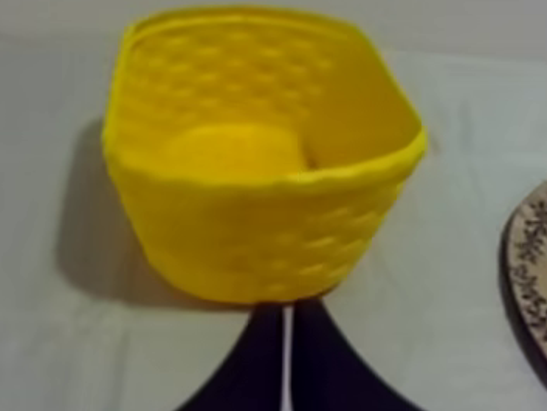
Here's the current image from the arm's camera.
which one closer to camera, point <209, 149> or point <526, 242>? Point <526, 242>.
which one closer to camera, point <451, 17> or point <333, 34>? Point <333, 34>.
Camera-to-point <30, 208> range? 43.9 cm.
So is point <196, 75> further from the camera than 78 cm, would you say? No.
